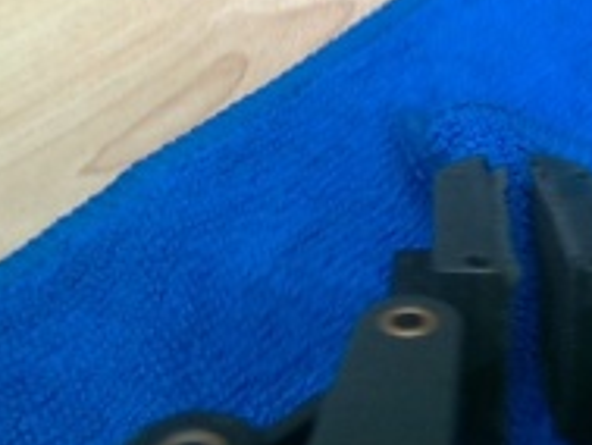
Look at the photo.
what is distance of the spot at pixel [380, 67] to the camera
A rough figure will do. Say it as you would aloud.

twelve centimetres

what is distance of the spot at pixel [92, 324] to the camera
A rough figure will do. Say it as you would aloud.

ten centimetres

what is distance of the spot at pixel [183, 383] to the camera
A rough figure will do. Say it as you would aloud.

nine centimetres

